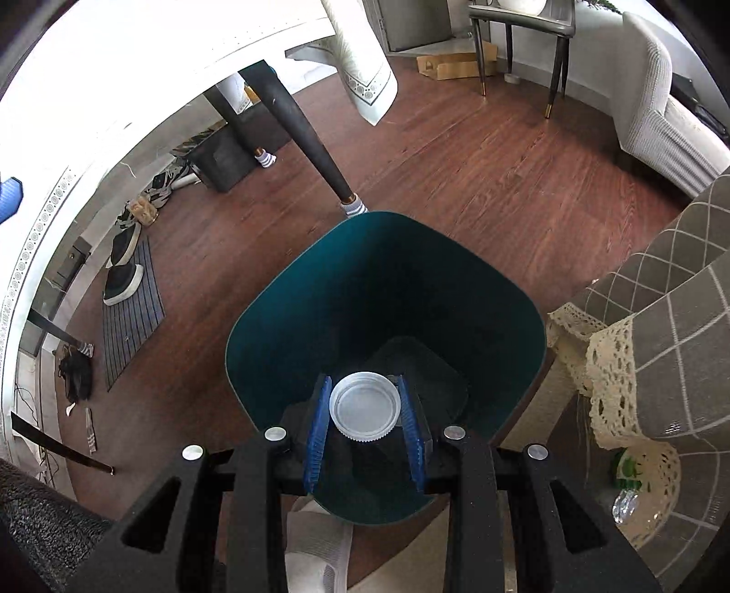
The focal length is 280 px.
<question>How far off is point column 441, row 504 from whoever took this picture? I need it in mm.</question>
<answer>It's about 359mm away.</answer>
<question>How far is point column 186, row 241 from where the picture was taken? I need it in mm.</question>
<answer>I'd estimate 805mm.</answer>
<question>Estimate the camera's range to point column 267, row 342. I need it in mm.</question>
<answer>278mm from the camera.</answer>
